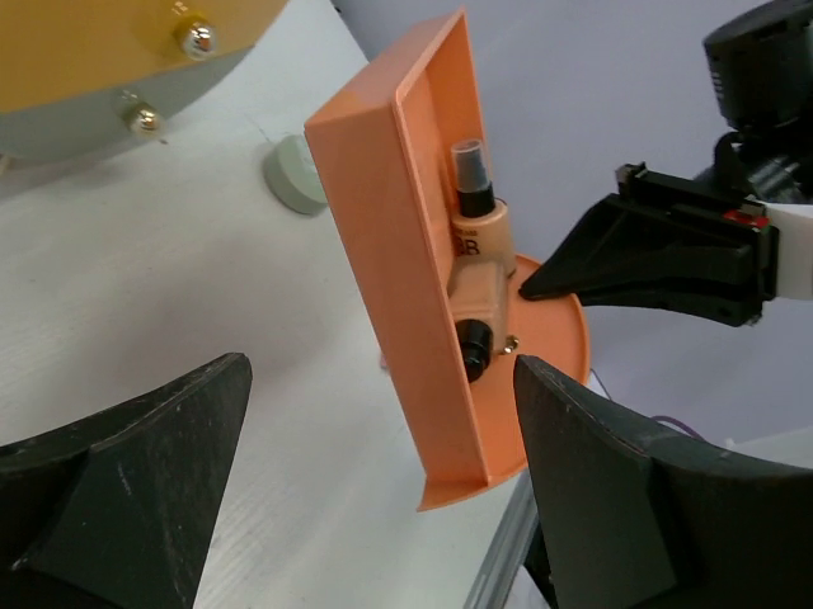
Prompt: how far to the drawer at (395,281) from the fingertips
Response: I estimate 33 mm.

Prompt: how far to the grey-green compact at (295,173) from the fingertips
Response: I estimate 359 mm.

